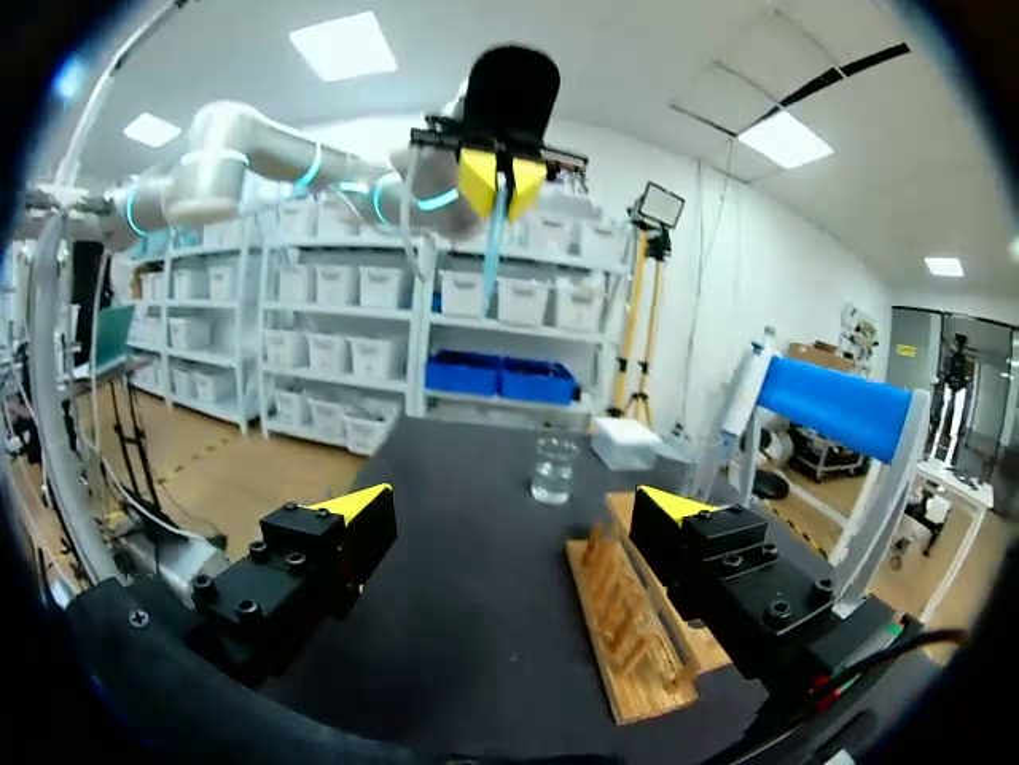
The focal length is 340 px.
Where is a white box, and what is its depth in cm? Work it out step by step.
Location: (521, 295)
Edges: (520, 323), (525, 279)
Span in pixels = sqrt((525 - 520)^2 + (323 - 279)^2) = 44 px
Actual span ≈ 24.2 cm
Depth = focal length * actual span / span in pixels = 340 * 24.2 / 44 = 187.0 cm
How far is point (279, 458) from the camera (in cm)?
171.4
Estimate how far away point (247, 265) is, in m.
1.826
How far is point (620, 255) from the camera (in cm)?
183.1
